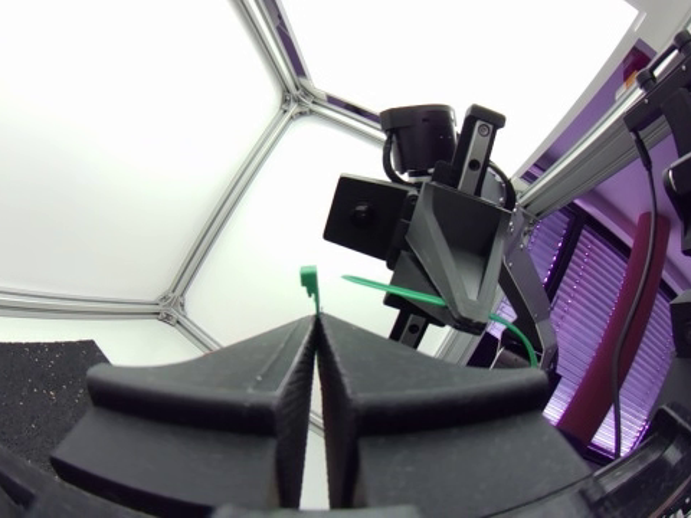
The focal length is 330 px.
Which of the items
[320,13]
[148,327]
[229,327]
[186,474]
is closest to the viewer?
[186,474]

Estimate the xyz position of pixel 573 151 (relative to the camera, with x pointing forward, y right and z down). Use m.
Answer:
(0.451, 0.408, -0.177)

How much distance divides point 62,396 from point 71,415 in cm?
3.7

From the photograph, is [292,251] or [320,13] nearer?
[320,13]

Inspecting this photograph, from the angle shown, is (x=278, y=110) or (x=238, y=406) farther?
(x=278, y=110)

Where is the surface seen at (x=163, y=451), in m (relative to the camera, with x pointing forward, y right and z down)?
(0.037, -0.026, 0.030)

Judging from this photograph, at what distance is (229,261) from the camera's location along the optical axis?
0.88 meters

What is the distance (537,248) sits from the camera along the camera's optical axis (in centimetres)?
236.7

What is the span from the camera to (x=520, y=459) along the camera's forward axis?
0.04 meters

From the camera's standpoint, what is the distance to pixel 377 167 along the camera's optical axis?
33.59 inches

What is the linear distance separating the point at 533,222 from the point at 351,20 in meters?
0.63

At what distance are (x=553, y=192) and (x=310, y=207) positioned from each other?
609 mm

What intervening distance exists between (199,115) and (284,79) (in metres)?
0.28

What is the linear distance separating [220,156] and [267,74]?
25.1 cm

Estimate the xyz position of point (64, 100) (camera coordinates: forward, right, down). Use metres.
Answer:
(0.314, -0.427, -0.237)

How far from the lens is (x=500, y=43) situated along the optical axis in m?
0.38

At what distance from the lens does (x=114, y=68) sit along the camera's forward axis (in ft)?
1.20

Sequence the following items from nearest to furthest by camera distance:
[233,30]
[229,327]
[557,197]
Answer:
[233,30], [557,197], [229,327]

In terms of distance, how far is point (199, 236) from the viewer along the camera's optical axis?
861mm

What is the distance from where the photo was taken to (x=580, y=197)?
2077 mm

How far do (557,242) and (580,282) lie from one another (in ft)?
1.38

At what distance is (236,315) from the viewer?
856 mm

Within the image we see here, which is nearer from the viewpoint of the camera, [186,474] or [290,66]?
[186,474]
